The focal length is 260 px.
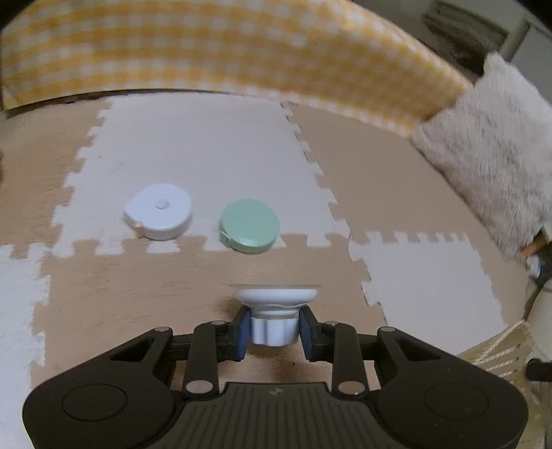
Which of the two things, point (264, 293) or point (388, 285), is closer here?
point (264, 293)

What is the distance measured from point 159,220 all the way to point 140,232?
0.02 metres

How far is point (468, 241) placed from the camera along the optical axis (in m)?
0.36

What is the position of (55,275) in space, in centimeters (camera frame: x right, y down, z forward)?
(-17.4, 1.9, 14.9)

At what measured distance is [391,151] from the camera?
1.391 ft

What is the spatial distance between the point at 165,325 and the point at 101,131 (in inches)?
10.11

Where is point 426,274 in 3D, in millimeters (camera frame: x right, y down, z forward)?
(183, 27, 272)

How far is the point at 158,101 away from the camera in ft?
0.99

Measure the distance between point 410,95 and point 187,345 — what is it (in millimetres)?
562

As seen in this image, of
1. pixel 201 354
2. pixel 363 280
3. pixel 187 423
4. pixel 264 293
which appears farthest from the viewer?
pixel 363 280

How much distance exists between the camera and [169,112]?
0.29 meters

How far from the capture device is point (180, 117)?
29.3cm

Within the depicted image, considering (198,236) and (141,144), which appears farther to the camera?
(141,144)

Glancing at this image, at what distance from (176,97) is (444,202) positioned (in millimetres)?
491

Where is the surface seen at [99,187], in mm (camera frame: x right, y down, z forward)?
(-171, -63, 203)

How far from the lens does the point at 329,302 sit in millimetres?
214

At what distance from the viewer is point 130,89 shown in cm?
30.3

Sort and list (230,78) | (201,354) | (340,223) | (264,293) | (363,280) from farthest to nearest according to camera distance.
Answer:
(230,78) → (340,223) → (363,280) → (264,293) → (201,354)

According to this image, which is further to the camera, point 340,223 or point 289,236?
point 340,223

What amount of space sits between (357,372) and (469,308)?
12.39 inches

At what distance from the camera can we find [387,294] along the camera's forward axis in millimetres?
237

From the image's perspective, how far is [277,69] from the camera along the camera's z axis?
334 millimetres

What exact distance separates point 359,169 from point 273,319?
0.957 feet
